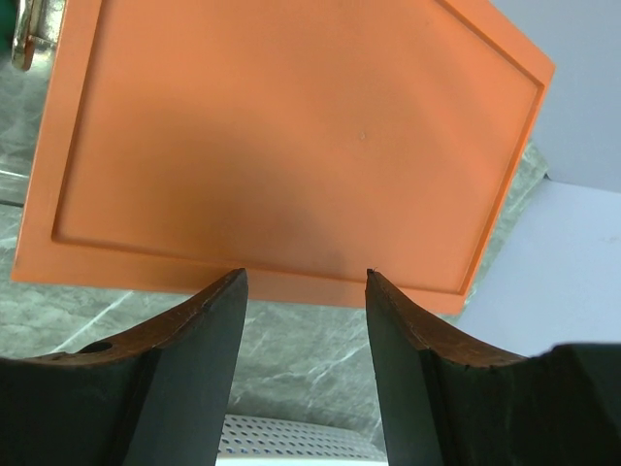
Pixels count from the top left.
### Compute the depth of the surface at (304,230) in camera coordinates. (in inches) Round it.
7 in

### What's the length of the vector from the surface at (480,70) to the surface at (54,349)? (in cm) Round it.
32 cm

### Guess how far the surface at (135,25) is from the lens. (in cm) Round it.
11 cm

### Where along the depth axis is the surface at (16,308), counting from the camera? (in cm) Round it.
25 cm

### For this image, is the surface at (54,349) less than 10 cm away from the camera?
no

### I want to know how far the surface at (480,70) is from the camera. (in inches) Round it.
8 in

